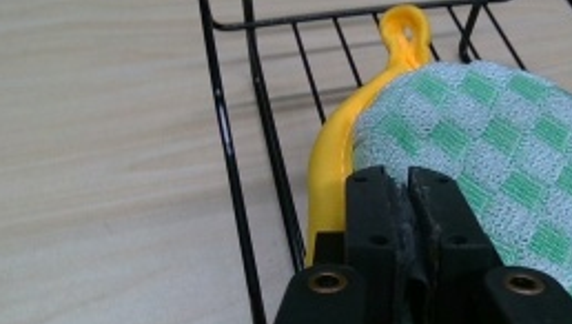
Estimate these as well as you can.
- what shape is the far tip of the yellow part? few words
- rounded loop with a hole
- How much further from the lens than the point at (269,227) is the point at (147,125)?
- 3.1 cm.
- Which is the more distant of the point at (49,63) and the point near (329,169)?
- The point at (49,63).
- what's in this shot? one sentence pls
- A black gripper is over a yellow-edged item with a green and white checkered textile face, sitting on a black wire rack on a pale wood-grain surface.
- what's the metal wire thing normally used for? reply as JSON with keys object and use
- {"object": "wire rack", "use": "holding or storing items"}
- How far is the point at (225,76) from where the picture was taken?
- 23.3 cm.
